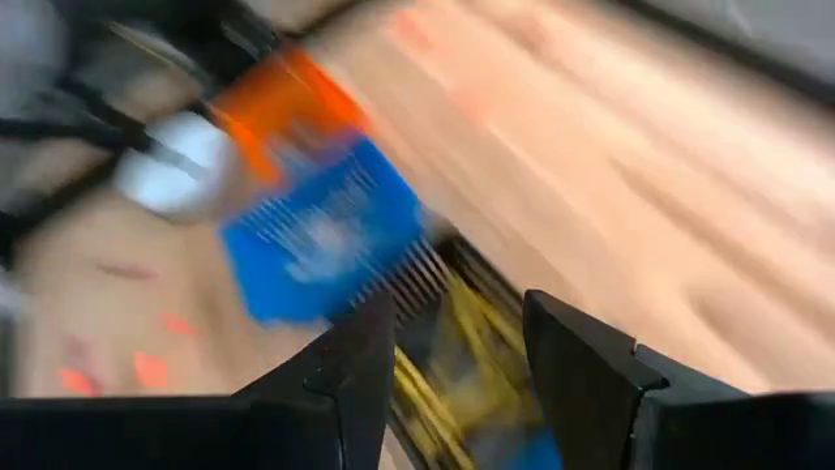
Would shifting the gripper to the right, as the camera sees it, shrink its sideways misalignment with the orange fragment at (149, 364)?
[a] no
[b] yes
[a]
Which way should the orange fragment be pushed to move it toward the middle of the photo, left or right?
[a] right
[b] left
[a]
